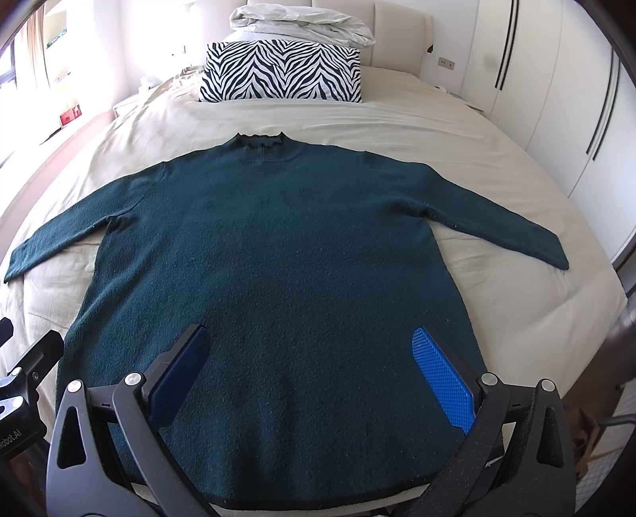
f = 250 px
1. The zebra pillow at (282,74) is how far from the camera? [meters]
approx. 0.701 metres
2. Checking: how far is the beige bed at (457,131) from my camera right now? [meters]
approx. 0.661 metres
